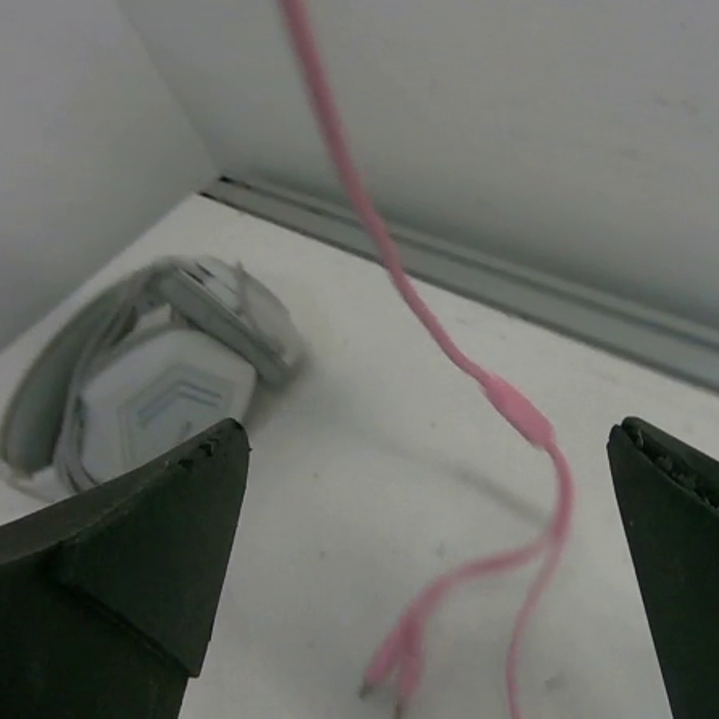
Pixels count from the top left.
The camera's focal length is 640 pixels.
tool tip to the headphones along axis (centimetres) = 15.8
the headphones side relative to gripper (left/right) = left
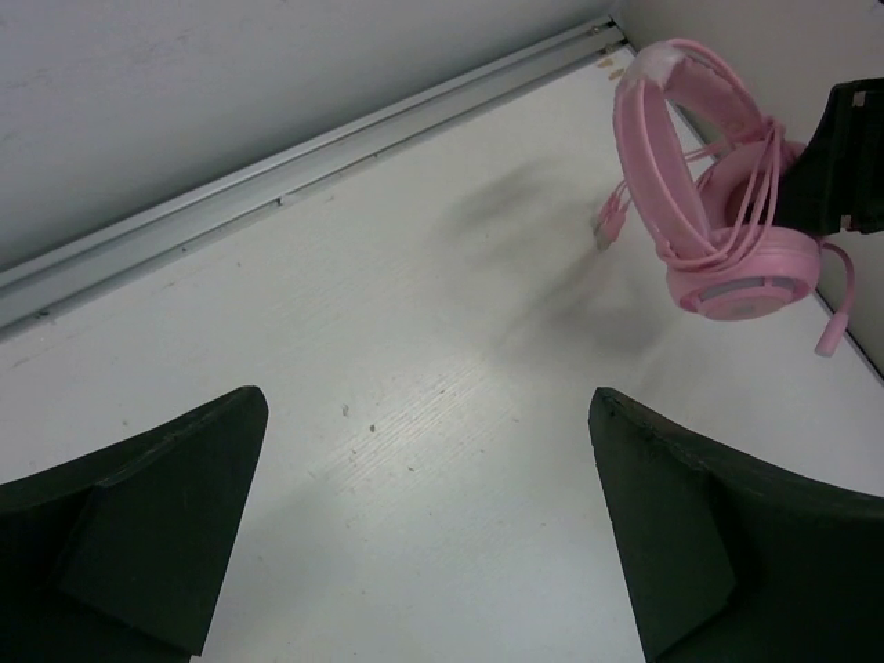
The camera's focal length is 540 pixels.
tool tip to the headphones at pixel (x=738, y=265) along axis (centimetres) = 19.3
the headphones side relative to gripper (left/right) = right
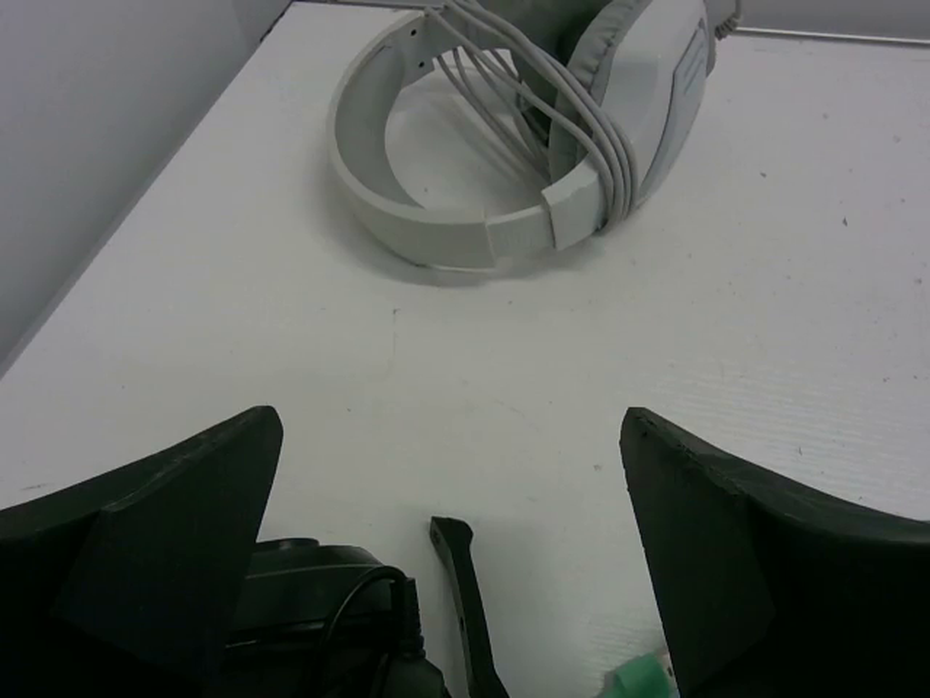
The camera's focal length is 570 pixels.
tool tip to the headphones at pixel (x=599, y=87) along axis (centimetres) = 17.0
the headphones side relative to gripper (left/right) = right
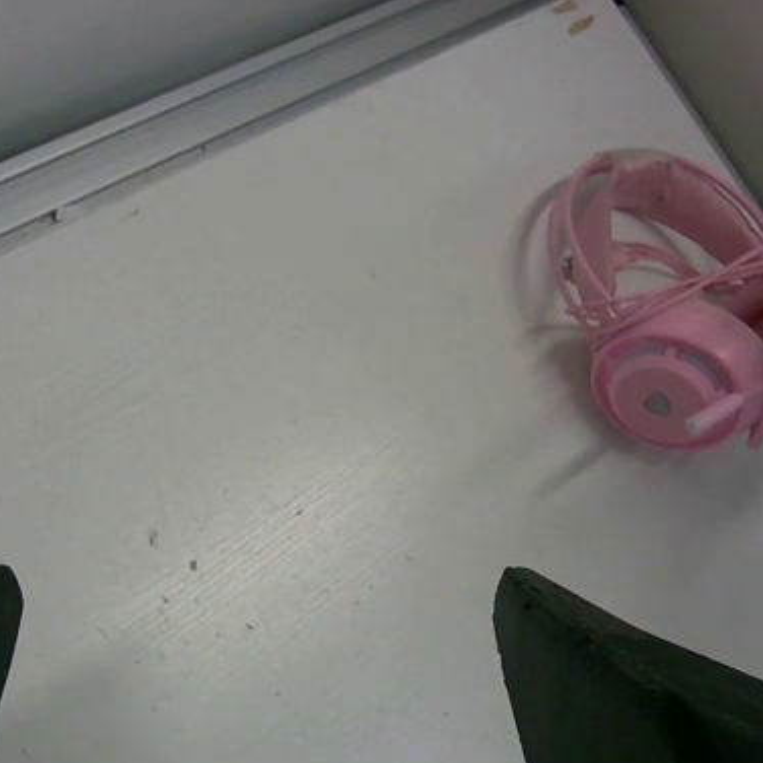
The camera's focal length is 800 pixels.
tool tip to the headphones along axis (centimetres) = 26.7
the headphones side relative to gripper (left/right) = right
